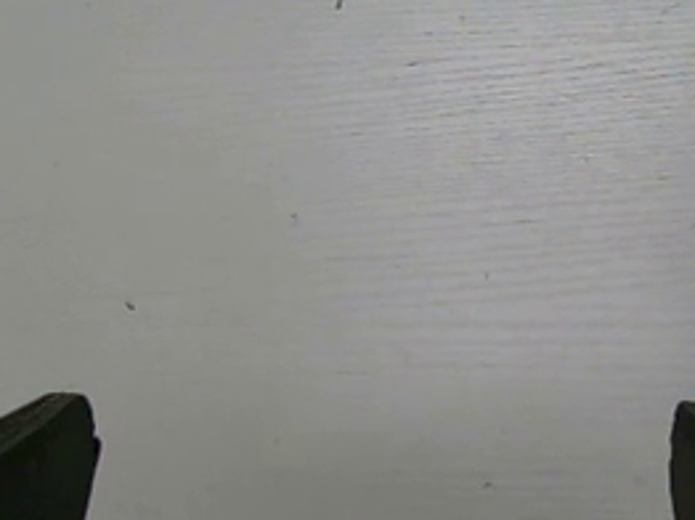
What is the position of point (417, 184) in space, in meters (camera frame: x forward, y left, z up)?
(0.395, -0.027, 0.028)

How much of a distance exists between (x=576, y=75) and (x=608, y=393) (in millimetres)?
120

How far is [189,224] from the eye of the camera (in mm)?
407

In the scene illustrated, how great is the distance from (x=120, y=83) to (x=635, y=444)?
24.1cm

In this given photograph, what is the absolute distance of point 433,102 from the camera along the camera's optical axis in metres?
0.40

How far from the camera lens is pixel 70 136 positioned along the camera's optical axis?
0.42 meters

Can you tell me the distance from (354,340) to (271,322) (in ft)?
0.11

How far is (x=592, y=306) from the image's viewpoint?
1.249ft

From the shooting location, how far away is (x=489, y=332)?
0.39 meters

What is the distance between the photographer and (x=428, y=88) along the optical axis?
0.40 meters

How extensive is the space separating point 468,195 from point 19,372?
0.19 m

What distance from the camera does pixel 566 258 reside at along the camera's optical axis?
384 mm

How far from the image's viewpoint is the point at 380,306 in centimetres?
39.2

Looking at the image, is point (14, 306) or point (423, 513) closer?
point (423, 513)

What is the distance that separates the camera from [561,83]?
1.285ft

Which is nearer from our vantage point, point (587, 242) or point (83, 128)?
point (587, 242)

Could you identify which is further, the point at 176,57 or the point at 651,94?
the point at 176,57

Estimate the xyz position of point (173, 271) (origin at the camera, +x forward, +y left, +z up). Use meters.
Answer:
(0.405, 0.066, -0.005)

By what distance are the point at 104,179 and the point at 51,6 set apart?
7.4 centimetres

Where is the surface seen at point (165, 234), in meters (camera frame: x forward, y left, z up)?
(0.408, 0.069, 0.009)

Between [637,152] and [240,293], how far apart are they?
0.16 metres
